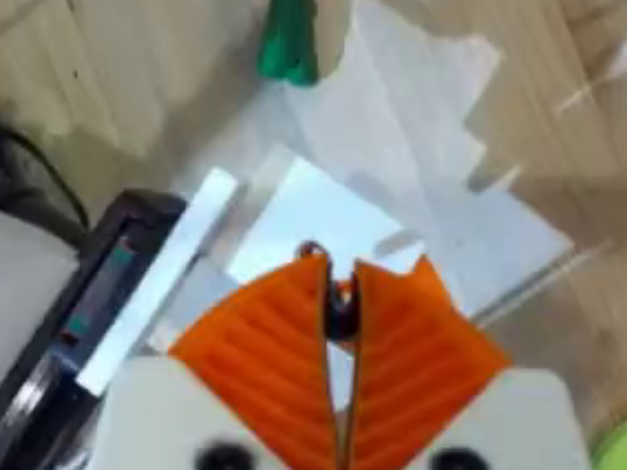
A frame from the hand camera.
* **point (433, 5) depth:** 16.0 inches
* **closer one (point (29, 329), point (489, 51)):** Point (29, 329)
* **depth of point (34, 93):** 17.4 inches
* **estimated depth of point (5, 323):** 8.5 inches
